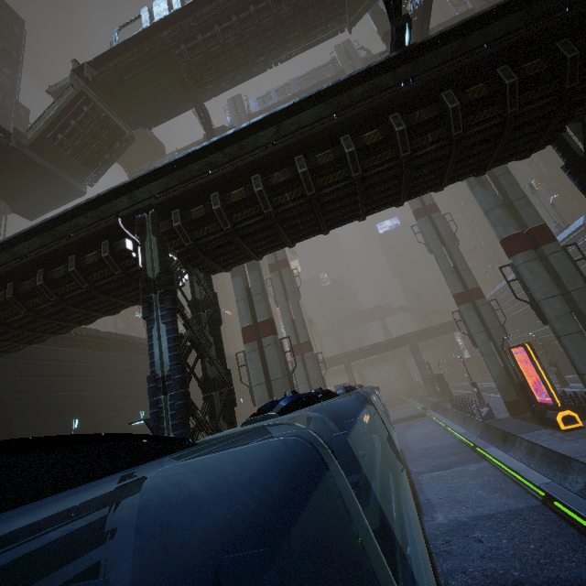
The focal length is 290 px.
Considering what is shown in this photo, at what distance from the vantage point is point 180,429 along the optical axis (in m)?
7.40

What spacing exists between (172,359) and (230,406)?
116 inches

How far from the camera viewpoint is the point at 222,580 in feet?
5.80

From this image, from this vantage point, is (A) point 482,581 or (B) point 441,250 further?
(B) point 441,250

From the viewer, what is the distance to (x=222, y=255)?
32.7 ft

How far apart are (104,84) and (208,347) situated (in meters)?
22.9

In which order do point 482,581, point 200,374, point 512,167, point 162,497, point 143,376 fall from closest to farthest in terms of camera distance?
point 162,497 → point 482,581 → point 143,376 → point 200,374 → point 512,167

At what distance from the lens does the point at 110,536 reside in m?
17.8

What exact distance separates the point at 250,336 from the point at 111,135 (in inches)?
758

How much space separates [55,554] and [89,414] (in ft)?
22.7

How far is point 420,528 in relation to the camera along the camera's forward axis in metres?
12.4

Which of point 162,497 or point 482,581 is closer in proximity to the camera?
point 162,497

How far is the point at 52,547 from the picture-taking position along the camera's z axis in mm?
14961

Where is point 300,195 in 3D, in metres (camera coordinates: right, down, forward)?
(0.23, -2.83, 8.52)

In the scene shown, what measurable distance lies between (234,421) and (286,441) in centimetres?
779

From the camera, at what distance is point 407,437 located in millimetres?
31031

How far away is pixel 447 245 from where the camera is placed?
87.9ft

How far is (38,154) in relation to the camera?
71.2 ft

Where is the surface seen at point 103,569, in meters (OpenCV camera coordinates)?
(-9.23, 13.52, 14.30)

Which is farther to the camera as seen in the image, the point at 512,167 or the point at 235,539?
the point at 512,167

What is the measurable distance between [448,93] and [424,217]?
2243 cm

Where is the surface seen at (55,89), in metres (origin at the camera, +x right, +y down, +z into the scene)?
(-24.97, -21.41, 30.80)

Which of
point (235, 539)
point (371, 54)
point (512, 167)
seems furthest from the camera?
point (512, 167)
